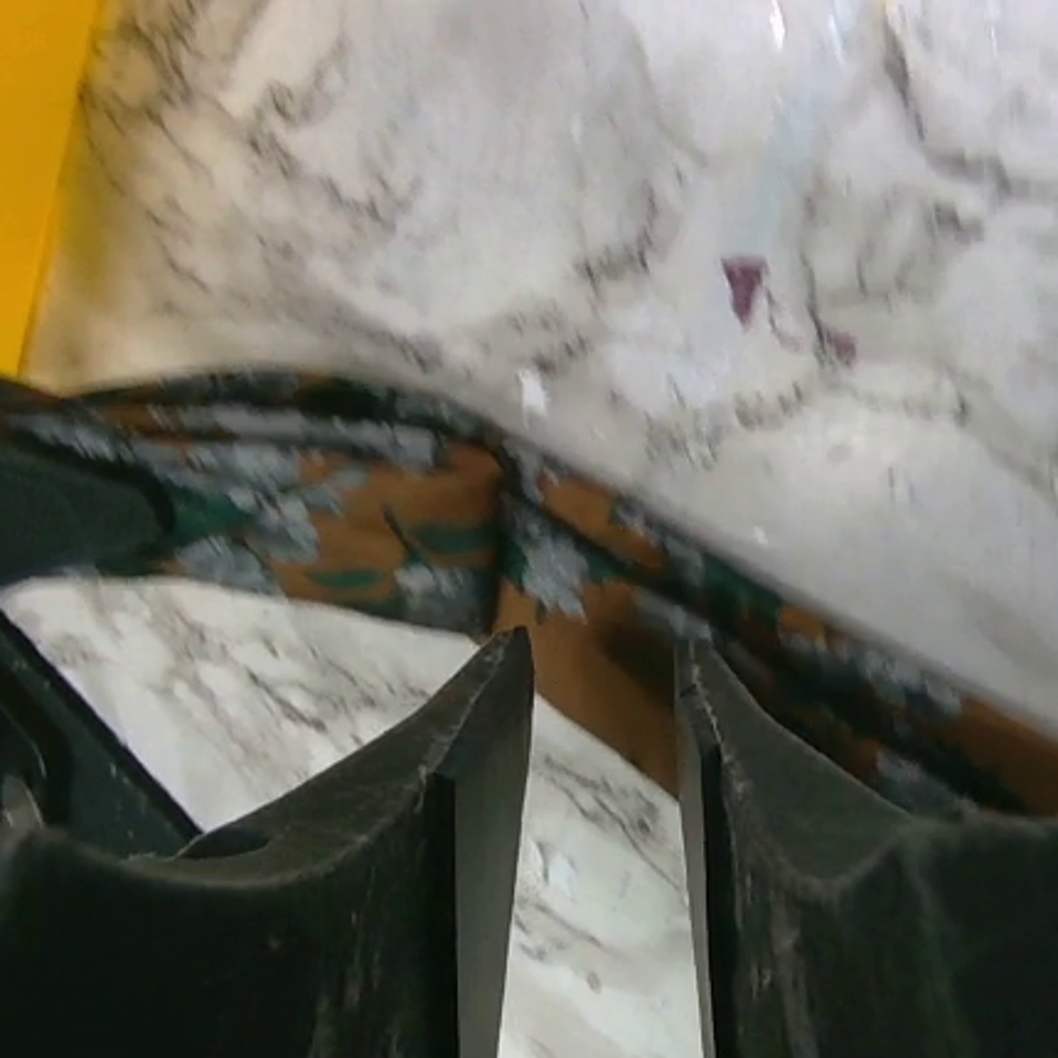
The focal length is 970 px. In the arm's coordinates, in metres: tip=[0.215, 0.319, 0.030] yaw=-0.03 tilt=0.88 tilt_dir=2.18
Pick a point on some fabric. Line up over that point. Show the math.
Fabric: at (353, 495)
Going straight down, the gripper lands at: (646, 639)
Error right in the image ~ -0.043 m
Error up in the image ~ 0.024 m
Image right, in the arm's axes = (cos(yaw), sin(yaw)) = (cos(-0.03), sin(-0.03)) = (1.000, -0.030)
Image up, in the arm's axes = (-sin(yaw), cos(yaw)) = (0.030, 1.000)
Move = error right * image right + error up * image up = -0.043 * (1.000, -0.030) + 0.024 * (0.030, 1.000) = (-0.042, 0.025) m
Target = tip + move = (0.215, 0.319) + (-0.042, 0.025) = (0.173, 0.344) m
Distance to move = sqrt((-0.042)**2 + 0.025**2) = 0.049 m
Already lined up (within 0.02 m)? 0.049 >= 0.02, so no
